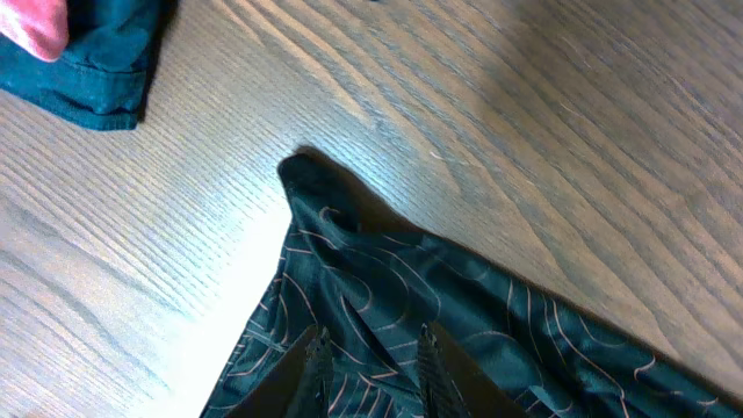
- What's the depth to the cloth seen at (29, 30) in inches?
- 6.1 inches
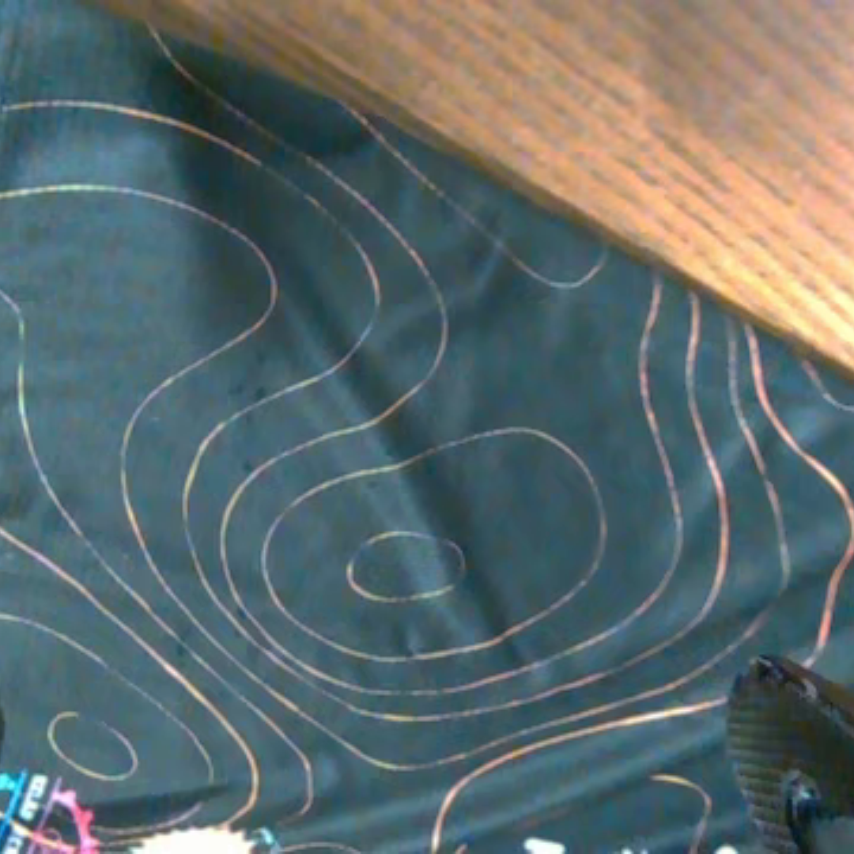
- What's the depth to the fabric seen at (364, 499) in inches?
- 7.5 inches
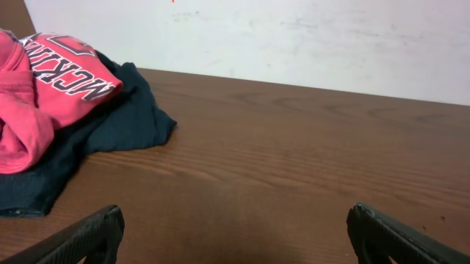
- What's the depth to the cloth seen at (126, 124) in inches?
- 13.9 inches
